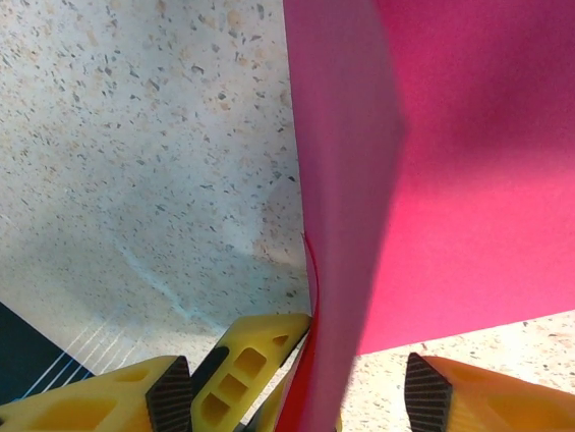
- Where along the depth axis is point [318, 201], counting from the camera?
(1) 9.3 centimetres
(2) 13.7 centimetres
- (2) 13.7 centimetres
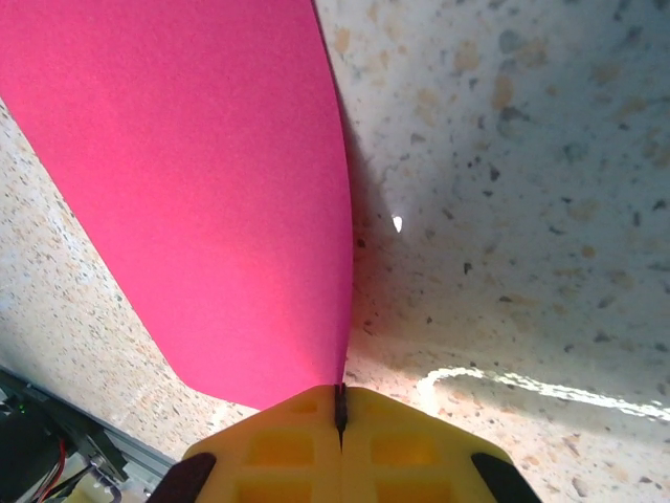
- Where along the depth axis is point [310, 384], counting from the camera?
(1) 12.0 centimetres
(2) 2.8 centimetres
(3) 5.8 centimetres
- (1) 12.0 centimetres
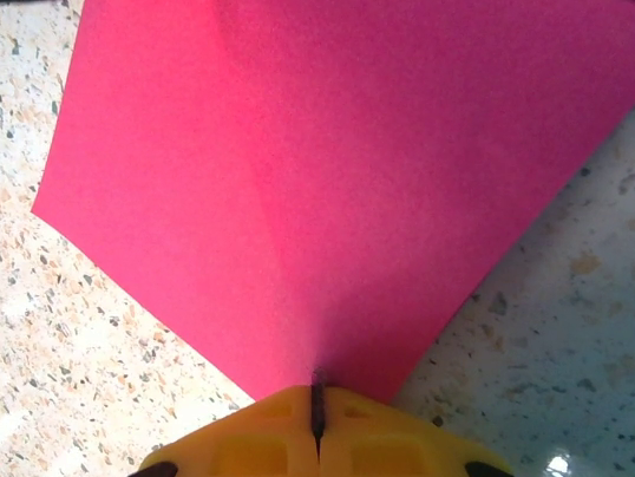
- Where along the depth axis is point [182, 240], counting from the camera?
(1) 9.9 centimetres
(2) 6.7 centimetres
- (1) 9.9 centimetres
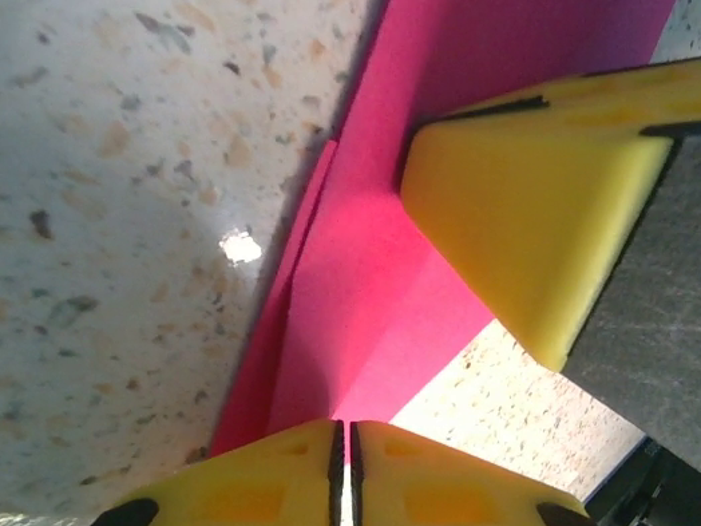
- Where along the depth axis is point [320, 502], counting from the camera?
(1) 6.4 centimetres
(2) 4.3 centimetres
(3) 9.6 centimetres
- (1) 6.4 centimetres
